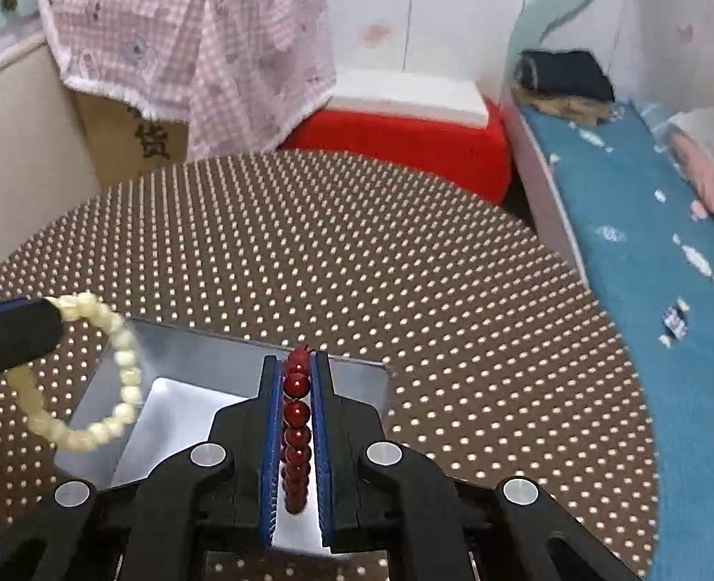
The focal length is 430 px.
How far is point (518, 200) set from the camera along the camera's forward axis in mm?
1432

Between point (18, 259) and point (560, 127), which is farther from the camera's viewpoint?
point (560, 127)

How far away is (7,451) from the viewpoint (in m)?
0.205

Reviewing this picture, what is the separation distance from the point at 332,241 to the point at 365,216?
1.77 inches

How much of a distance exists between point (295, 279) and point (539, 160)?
1032 mm

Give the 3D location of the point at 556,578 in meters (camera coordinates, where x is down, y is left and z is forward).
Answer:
(0.043, -0.032, 0.050)

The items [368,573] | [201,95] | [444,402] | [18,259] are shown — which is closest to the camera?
[368,573]

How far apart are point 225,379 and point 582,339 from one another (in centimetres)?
26.5

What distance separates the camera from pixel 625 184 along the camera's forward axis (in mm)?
1020

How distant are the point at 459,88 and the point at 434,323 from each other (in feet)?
4.475

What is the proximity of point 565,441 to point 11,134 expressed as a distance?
1.105 metres

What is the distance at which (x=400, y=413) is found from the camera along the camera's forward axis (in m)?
0.263

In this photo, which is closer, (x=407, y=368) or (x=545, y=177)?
(x=407, y=368)

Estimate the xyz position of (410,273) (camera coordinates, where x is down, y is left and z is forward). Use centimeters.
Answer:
(-1.3, -4.2, 34.1)

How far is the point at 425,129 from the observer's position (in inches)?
50.76

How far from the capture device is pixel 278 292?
319 mm

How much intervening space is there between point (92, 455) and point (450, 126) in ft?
4.373

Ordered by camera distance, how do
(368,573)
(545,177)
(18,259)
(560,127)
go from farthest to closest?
(560,127), (545,177), (18,259), (368,573)

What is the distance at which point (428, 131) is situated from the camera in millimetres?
1293

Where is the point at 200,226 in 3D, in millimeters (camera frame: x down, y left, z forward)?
(-56, 137, 363)

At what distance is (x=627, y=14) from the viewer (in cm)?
114.2

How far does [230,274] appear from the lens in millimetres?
328

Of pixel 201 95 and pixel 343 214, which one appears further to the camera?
pixel 201 95
